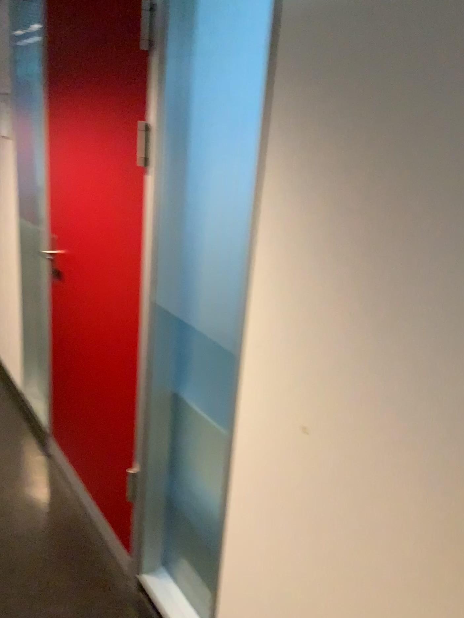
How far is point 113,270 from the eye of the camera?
175 cm

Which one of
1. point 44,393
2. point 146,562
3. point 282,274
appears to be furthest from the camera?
point 44,393

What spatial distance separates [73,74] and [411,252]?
157cm

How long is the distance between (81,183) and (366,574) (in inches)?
61.5

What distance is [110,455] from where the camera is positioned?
197cm

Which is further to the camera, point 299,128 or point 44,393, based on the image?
point 44,393

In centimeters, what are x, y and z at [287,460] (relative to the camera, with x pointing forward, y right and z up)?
(113, 12, -32)

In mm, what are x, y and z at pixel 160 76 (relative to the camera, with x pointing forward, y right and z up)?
(1481, -201, 657)

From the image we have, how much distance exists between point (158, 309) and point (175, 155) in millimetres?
457

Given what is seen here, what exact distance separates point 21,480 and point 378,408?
2.06m

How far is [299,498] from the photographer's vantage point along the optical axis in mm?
1113

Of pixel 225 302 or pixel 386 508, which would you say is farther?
pixel 225 302

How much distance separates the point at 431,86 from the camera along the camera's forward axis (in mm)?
772

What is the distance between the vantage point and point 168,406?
1.70 m

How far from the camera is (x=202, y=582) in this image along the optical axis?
1.64 metres

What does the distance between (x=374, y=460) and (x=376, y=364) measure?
182 millimetres

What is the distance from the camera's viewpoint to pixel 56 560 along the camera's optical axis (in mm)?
2020

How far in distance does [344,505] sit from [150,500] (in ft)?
3.21

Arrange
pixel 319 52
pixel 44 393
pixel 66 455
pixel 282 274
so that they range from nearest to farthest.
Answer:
pixel 319 52
pixel 282 274
pixel 66 455
pixel 44 393

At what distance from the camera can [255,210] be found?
1081 mm

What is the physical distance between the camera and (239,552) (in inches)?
49.6

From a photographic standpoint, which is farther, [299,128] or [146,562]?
[146,562]

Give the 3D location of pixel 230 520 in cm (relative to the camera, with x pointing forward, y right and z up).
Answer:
(125, 0, -50)
